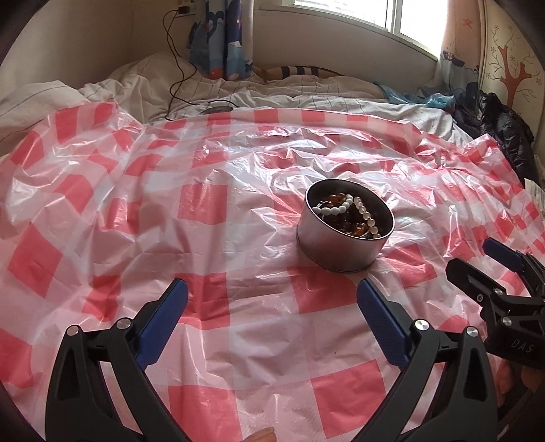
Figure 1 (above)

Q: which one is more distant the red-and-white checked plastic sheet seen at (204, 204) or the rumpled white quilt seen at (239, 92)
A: rumpled white quilt
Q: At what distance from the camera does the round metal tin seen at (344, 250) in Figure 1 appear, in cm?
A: 17.7
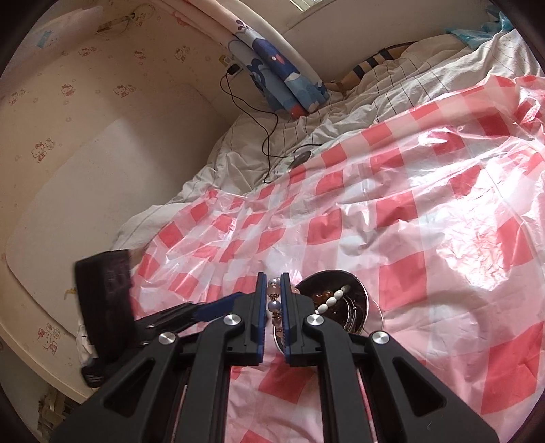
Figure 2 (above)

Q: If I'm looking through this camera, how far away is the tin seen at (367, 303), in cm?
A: 14.8
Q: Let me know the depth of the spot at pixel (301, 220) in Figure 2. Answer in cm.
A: 36.1
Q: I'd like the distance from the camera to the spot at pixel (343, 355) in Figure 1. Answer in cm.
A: 13.5
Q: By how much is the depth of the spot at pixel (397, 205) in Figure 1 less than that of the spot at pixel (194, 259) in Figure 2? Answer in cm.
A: 20.1
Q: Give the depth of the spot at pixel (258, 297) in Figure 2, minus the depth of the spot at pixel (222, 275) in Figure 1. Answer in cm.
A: -8.5
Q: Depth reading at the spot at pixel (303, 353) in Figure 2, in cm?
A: 6.6
